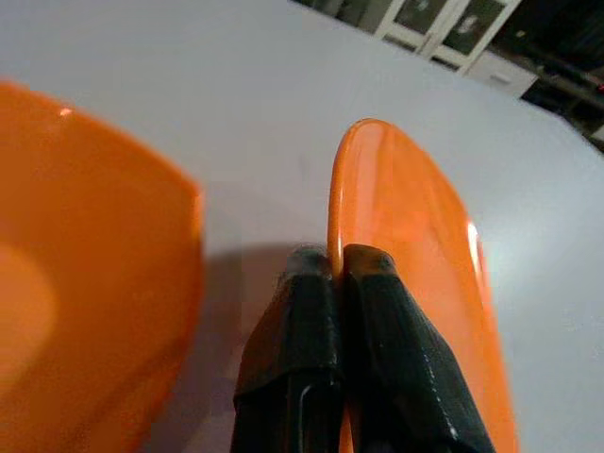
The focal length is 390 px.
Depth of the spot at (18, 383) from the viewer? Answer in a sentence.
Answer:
It's about 13.7 cm away.
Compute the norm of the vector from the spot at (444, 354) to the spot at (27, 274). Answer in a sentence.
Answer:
I'd say 16.7 cm.
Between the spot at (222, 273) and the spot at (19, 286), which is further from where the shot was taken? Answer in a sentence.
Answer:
The spot at (222, 273) is deeper.
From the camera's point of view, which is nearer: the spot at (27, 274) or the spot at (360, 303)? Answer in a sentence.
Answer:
The spot at (360, 303) sits closer.
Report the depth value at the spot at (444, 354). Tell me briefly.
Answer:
Looks like 6.5 cm.
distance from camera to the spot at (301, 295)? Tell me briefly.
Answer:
About 7.2 cm.
